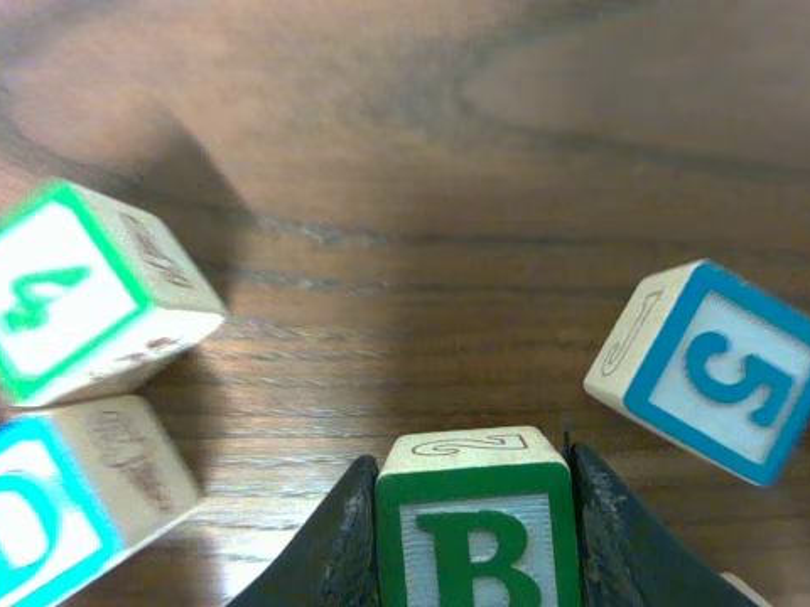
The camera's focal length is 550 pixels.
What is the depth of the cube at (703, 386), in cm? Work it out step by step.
Real size ≈ 3.0 cm
Edges: (673, 441), (757, 290)
Size in the image = √((757 - 673)² + (441 - 290)²) = 173 px
Depth = focal length · real size / size in the image = 550 · 3.0 / 173 = 9.5 cm
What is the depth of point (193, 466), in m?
0.124
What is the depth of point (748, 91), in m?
0.133
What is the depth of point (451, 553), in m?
0.082
